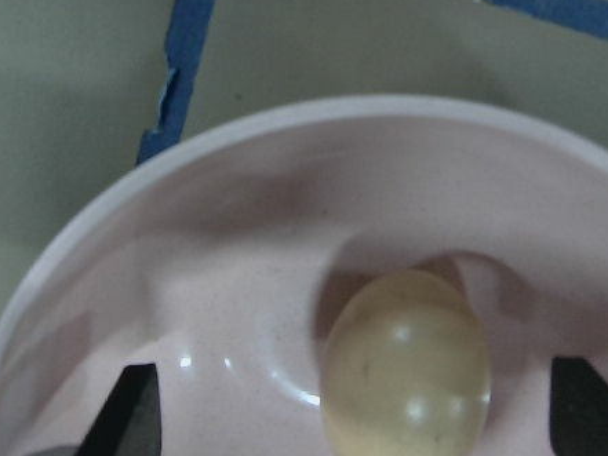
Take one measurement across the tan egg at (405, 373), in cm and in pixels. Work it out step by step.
Real span ≈ 4.1 cm
Opposite edges: (321, 373), (491, 373)
Span in the image = 491 − 321 = 170 px
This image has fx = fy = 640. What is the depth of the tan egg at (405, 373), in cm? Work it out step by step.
Distance = focal length × real span ÷ span in the image = 640 × 4.1 ÷ 170 = 15.4 cm
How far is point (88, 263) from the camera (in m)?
0.14
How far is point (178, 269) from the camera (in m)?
0.16
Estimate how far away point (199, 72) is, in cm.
16.8
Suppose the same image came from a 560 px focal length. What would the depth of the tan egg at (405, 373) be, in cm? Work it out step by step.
Distance = focal length × real span ÷ span in the image = 560 × 4.1 ÷ 170 = 13.5 cm
